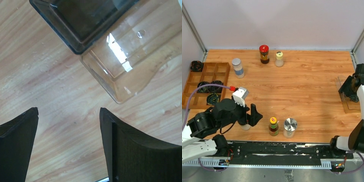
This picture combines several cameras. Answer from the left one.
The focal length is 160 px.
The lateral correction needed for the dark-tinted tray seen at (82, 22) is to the right.
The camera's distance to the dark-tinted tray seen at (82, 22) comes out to 9.1 inches.
